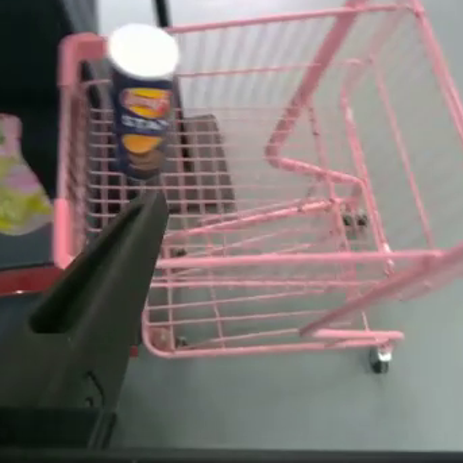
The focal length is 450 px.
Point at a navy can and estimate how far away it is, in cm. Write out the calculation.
Location: (142, 46)
Endpoints: (112, 101), (172, 101)
Size in pixels = 172 - 112 = 60 px
Actual size ≈ 6.1 cm
Depth = focal length · actual size / size in pixels = 450 · 6.1 / 60 = 45.8 cm
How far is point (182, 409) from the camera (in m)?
1.072
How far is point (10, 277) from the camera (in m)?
0.641
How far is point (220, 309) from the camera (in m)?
1.122
